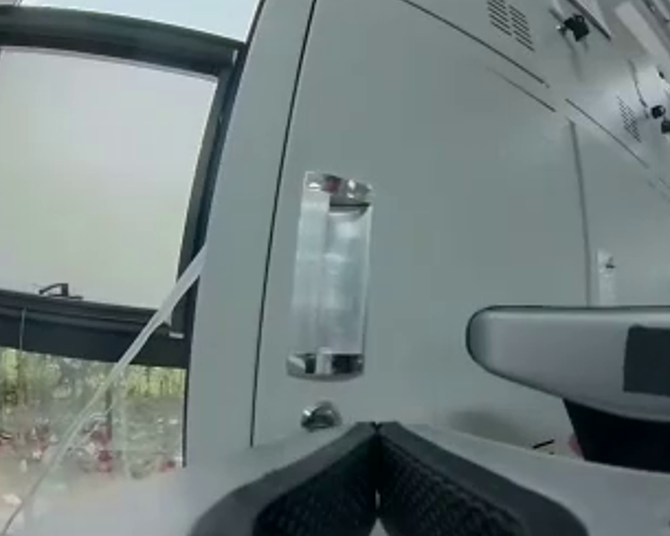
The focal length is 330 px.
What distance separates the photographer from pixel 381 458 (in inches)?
3.87

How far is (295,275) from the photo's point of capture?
0.553 ft

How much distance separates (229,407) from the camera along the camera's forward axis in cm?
15.0

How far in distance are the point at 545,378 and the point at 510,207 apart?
0.579 feet

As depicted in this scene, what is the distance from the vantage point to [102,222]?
0.825 meters

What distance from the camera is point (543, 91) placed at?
0.280 m

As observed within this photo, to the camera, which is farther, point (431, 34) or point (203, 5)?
point (203, 5)

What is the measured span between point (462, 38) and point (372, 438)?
311mm

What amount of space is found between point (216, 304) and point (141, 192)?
0.885 meters

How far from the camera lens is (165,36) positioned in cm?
81.2

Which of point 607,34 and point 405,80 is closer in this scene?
point 405,80

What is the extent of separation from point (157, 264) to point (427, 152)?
2.768ft

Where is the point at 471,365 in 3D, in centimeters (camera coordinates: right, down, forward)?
(8.9, 6.5, 20.2)

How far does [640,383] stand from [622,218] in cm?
37.0

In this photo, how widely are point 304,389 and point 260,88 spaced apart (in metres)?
0.165

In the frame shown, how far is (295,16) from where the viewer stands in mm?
187

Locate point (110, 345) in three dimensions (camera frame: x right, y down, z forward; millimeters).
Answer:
(-548, 189, 731)

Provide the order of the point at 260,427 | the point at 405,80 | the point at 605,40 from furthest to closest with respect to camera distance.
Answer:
the point at 605,40 → the point at 405,80 → the point at 260,427

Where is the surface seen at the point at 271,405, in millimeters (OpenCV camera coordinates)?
(-32, 67, 156)

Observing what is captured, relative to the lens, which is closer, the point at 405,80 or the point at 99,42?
the point at 405,80

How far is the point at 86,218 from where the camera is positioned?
2.674 ft

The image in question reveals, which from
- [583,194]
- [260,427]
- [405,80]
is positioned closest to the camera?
[260,427]

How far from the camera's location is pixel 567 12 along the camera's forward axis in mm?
358
